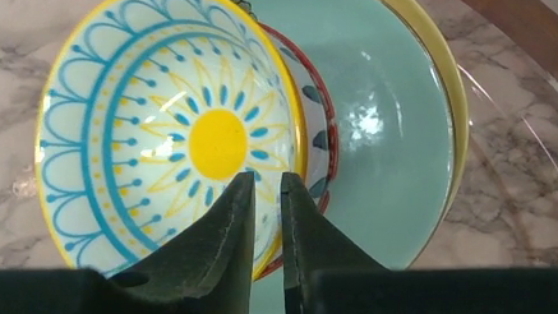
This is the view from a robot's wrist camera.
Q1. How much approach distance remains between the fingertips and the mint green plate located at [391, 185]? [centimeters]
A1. 6.6 centimeters

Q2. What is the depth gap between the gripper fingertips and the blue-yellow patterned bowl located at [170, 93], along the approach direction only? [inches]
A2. 2.5 inches

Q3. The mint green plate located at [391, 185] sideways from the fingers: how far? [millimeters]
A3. 62 millimeters right

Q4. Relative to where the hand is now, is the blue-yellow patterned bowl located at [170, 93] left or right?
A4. Left

